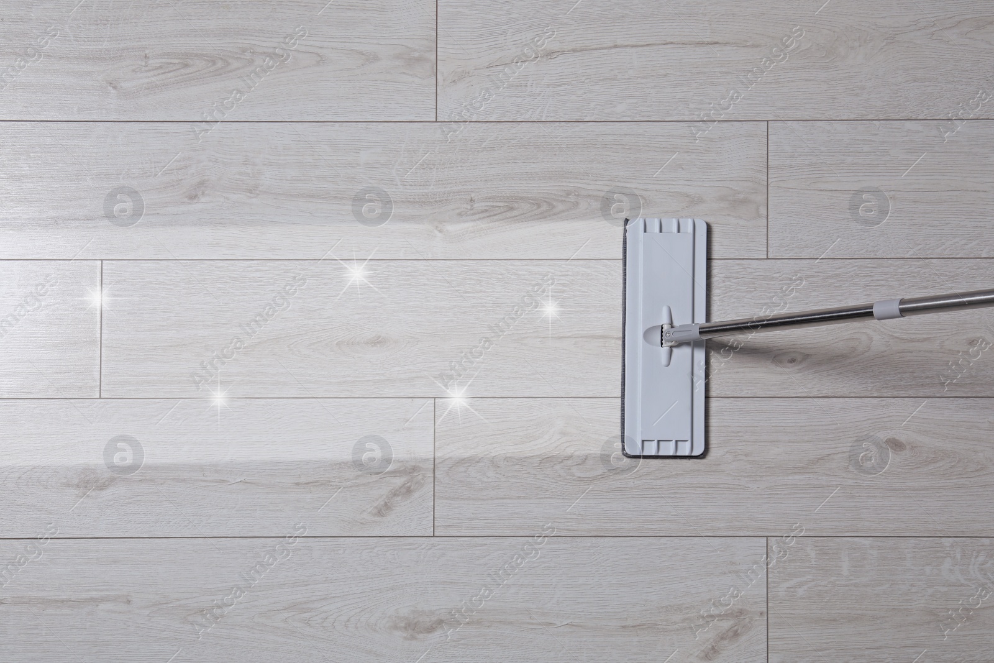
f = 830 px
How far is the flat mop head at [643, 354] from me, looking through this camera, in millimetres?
1148 millimetres
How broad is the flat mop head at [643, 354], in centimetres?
11.0 centimetres
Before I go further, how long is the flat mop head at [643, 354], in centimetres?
33.0 centimetres
